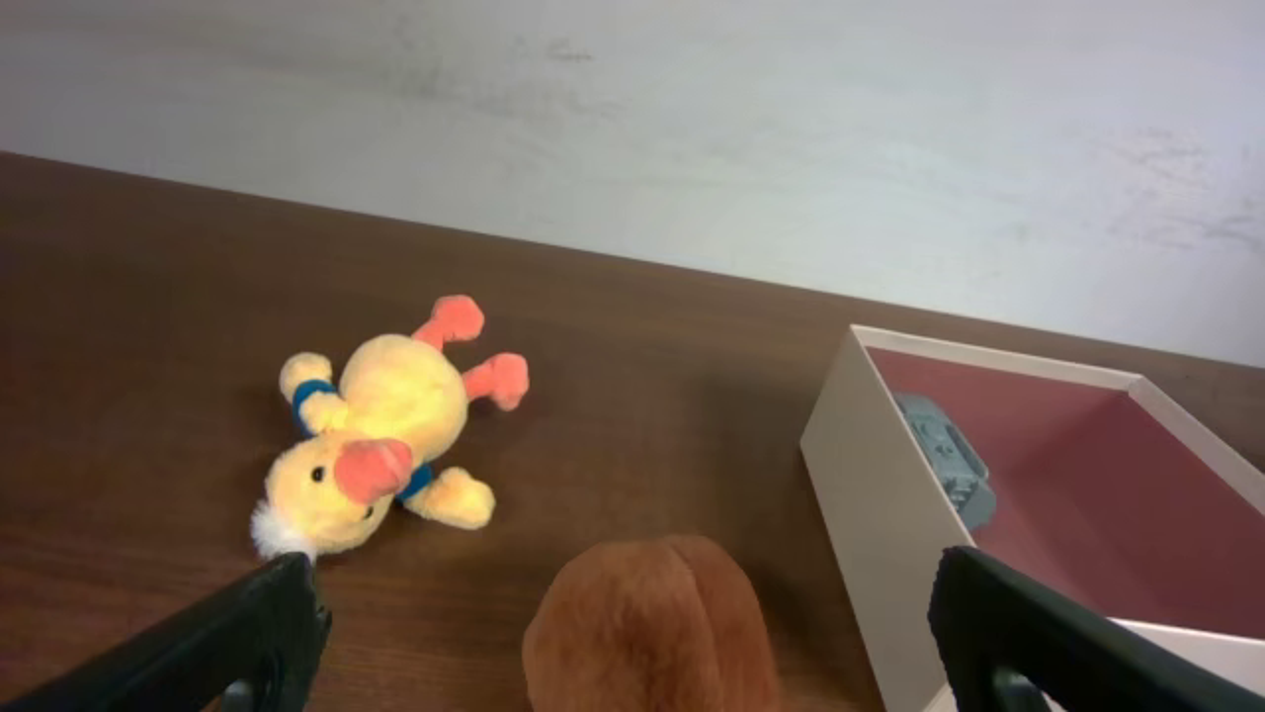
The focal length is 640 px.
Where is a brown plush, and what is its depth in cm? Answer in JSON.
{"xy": [647, 639], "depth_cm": 18.8}
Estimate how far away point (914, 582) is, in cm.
26.8
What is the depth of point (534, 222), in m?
0.610
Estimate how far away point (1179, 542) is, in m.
0.352
